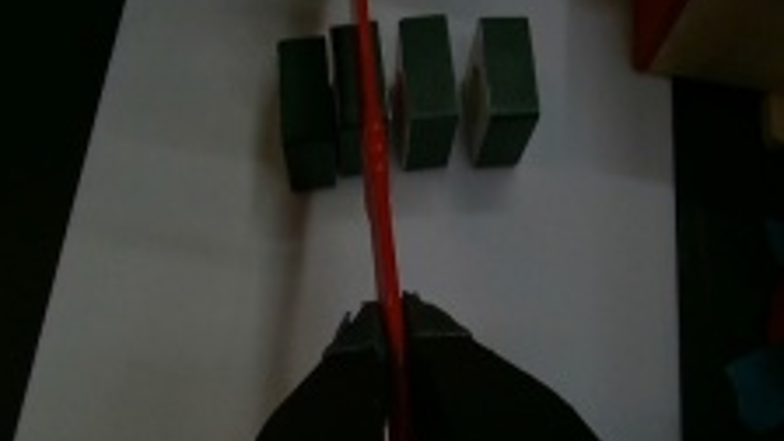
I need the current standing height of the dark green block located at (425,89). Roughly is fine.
39 mm
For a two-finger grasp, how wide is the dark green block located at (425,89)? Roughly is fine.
25 mm
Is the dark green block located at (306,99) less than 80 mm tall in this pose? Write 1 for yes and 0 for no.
1
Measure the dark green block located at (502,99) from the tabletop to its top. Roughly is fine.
39 mm
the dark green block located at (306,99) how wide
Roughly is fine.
21 mm
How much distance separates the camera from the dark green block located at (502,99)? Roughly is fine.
226 mm
